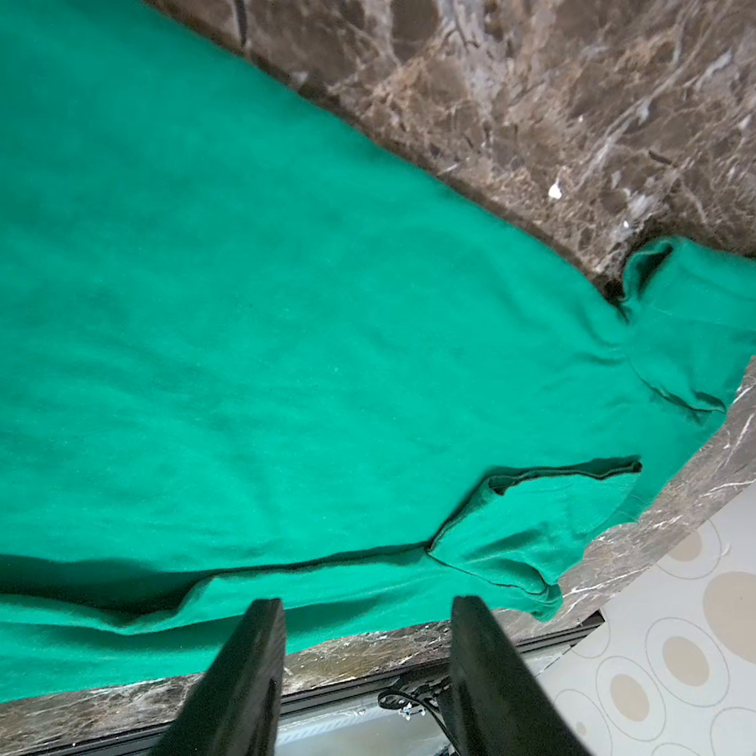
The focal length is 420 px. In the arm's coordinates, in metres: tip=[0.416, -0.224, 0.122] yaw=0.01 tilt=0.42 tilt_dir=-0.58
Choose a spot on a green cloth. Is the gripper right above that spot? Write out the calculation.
Green cloth: pixel (170, 366)
Where the gripper would land: (276, 349)
Offset right in the picture: about -0.039 m
Offset up in the picture: about 0.002 m
Picture right, in the arm's axes = (cos(yaw), sin(yaw)) = (cos(0.01), sin(0.01)) = (1.000, 0.010)
Picture up, in the arm's axes = (-sin(yaw), cos(yaw)) = (-0.010, 1.000)
Move = offset right * picture right + offset up * picture up = -0.039 * (1.000, 0.010) + 0.002 * (-0.010, 1.000) = (-0.039, 0.002) m
Goal = tip + move = (0.416, -0.224) + (-0.039, 0.002) = (0.377, -0.222) m
Distance to move = sqrt((-0.039)^2 + 0.002^2) = 0.039 m
Lined up (within 0.02 m)? 0.039 >= 0.02, so no
